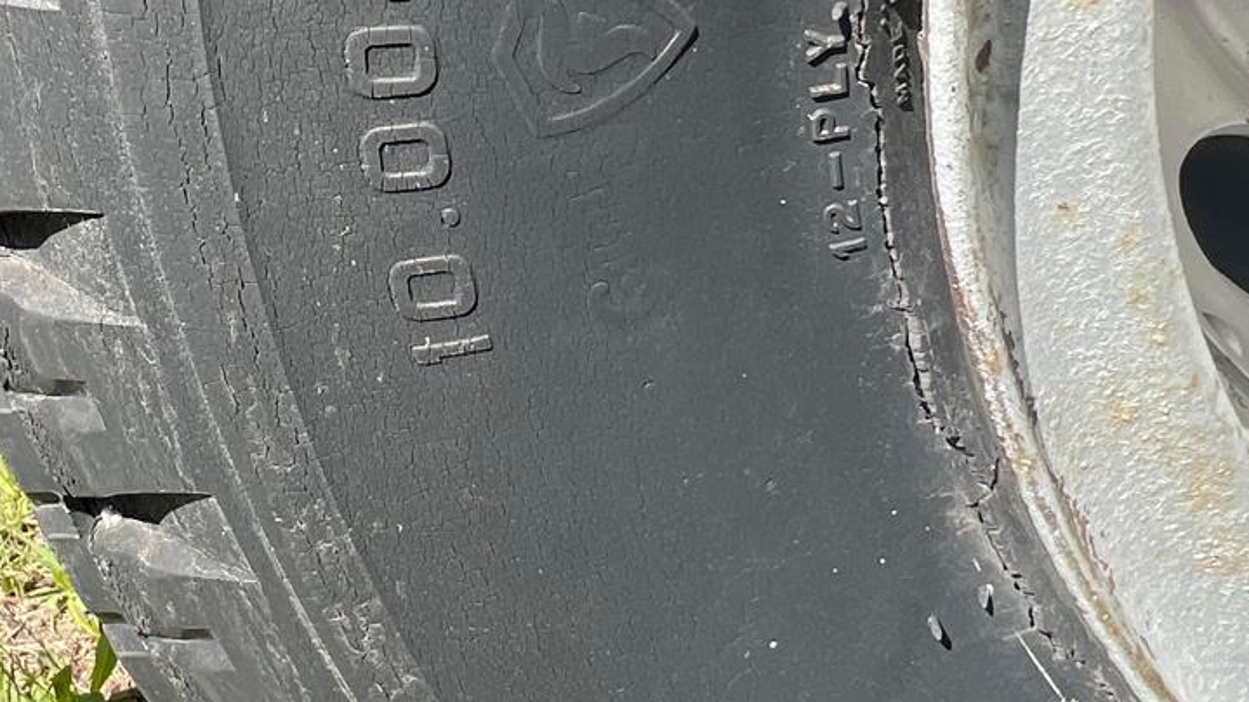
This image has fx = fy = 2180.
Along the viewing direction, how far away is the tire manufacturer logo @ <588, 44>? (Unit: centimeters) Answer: about 49 centimeters
